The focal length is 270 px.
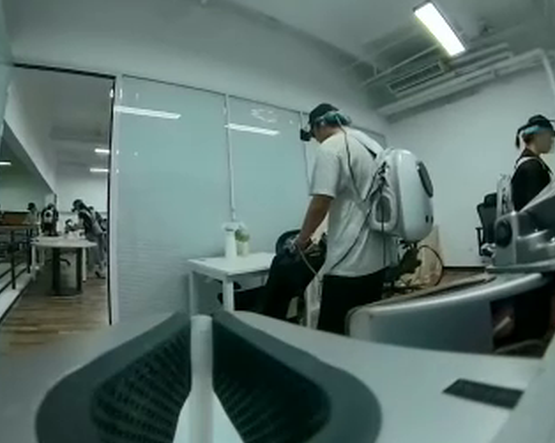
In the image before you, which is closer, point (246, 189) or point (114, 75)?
point (114, 75)

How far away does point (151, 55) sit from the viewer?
73.28 inches

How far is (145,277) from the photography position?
5.986 feet

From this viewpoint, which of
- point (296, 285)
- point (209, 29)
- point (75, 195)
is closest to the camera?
point (296, 285)

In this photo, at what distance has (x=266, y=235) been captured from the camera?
8.611 ft

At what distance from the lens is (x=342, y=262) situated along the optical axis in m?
1.23

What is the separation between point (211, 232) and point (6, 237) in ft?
9.74

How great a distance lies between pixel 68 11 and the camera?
4.314 feet

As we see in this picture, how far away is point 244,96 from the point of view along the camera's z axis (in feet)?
8.31

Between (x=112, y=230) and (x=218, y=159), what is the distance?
110.8 cm

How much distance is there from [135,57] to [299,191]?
2.14 meters

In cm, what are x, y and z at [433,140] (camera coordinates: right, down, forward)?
(268.0, -125.5, 432.2)

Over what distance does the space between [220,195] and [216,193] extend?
0.126 ft

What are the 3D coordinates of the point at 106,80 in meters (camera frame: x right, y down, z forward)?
(-1.342, -1.150, 1.668)

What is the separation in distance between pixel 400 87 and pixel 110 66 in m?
4.17

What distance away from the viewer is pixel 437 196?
4326 mm

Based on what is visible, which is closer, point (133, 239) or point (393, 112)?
point (133, 239)

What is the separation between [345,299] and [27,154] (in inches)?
130.81

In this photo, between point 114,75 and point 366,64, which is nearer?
point 114,75

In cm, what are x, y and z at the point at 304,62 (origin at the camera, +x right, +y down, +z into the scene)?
(46.3, -209.7, 328.3)

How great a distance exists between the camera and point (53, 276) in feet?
8.96

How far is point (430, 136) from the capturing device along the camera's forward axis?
4.36 meters

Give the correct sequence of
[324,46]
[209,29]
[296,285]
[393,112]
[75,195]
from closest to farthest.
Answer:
[296,285] < [209,29] < [75,195] < [324,46] < [393,112]
